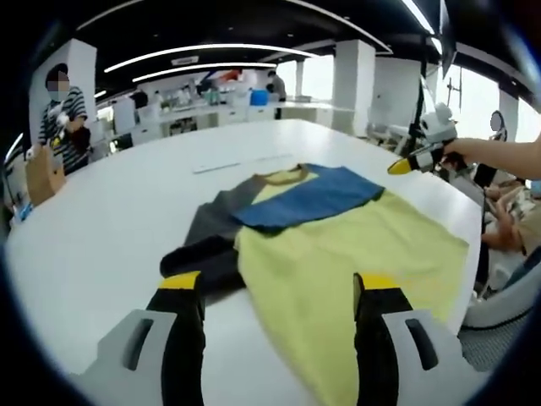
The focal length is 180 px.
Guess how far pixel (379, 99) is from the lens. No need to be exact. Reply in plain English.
The z-distance from the camera to pixel (379, 99) is 3.47 meters.
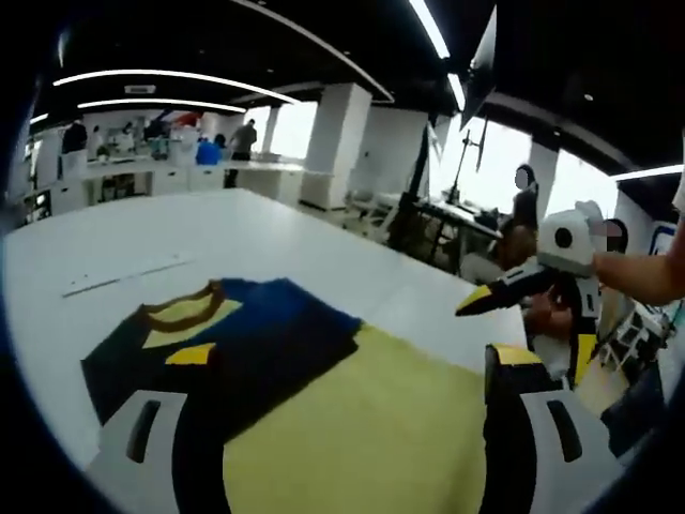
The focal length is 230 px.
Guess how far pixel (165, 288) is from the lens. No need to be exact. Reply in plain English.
The z-distance from the camera to pixel (165, 288) is 0.24 meters.
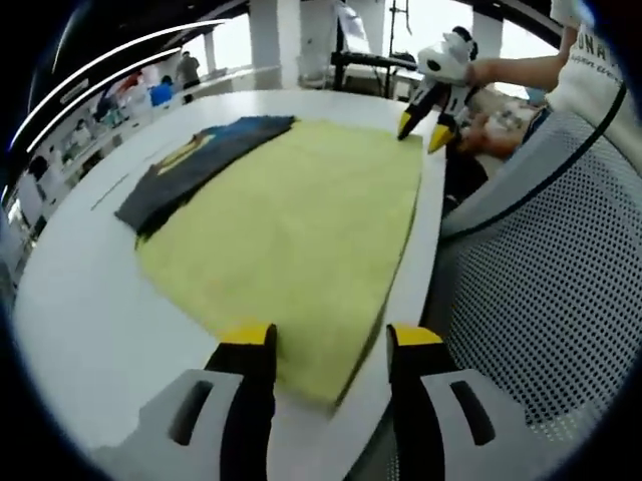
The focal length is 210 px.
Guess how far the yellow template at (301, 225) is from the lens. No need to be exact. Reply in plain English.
The z-distance from the camera to the yellow template at (301, 225) is 0.18 meters.
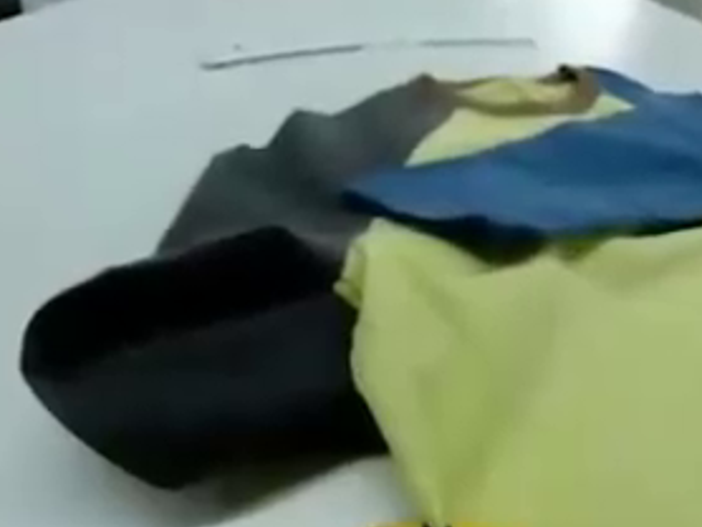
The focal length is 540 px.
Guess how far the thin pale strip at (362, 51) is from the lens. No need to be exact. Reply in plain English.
The z-distance from the camera to the thin pale strip at (362, 51) is 0.40 meters.
